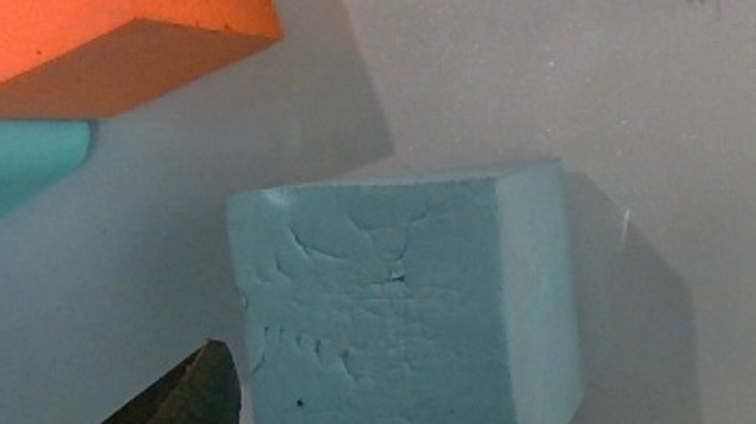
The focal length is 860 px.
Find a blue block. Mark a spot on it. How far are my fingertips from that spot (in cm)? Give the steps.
Where the fingertips would meet: pixel (569, 377), depth: about 10.2 cm
Blue block: pixel (412, 313), depth: about 16.1 cm
Ahead = object depth - fingertip depth = 16.1 - 10.2 = 5.9 cm
Right of the fingertips: about -2.4 cm
Down from the fingertips: about 0.0 cm
Distance = sqrt(ahead^2 + right^2 + down^2) = sqrt(5.9^2 + (-2.4)^2 + 0.0^2) = 6.4 cm
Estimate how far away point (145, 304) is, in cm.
25.0
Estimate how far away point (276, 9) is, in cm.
23.4
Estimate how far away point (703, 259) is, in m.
0.206
